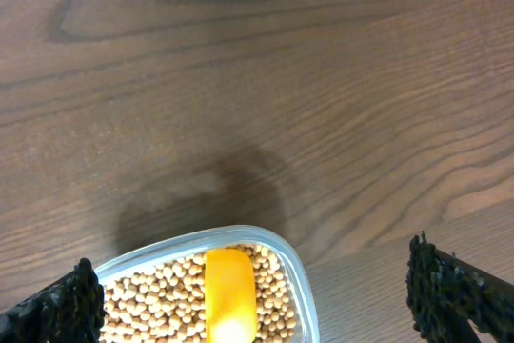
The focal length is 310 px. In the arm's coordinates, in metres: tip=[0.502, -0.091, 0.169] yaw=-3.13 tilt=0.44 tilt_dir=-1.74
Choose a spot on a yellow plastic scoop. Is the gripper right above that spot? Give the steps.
Yellow plastic scoop: pixel (229, 271)
Spot straight below the gripper: (226, 210)
Offset right in the picture ~ 0.001 m
Offset up in the picture ~ -0.029 m
Picture right, in the arm's axes = (cos(yaw), sin(yaw)) = (cos(-3.13), sin(-3.13)) = (-1.000, -0.012)
Picture up, in the arm's axes = (-sin(yaw), cos(yaw)) = (0.012, -1.000)
Move = offset right * picture right + offset up * picture up = 0.001 * (-1.000, -0.012) + (-0.029) * (0.012, -1.000) = (-0.001, 0.029) m
Goal = tip + move = (0.502, -0.091) + (-0.001, 0.029) = (0.501, -0.062) m
Distance to move = sqrt((-0.001)**2 + 0.029**2) = 0.029 m
Lined up (within 0.02 m)? 0.029 >= 0.02, so no
